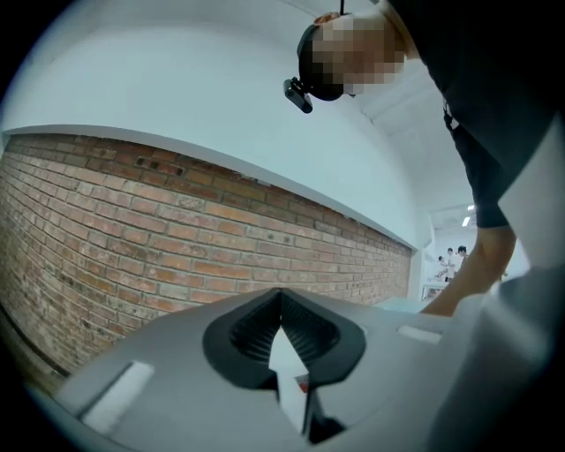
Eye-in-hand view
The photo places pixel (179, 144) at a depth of 33.2 centimeters.
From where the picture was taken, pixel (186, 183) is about 43.1 centimeters away.
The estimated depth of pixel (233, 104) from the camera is 40.0 centimeters.
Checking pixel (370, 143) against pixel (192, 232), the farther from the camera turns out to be pixel (370, 143).
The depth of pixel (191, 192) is 43.8 centimeters.
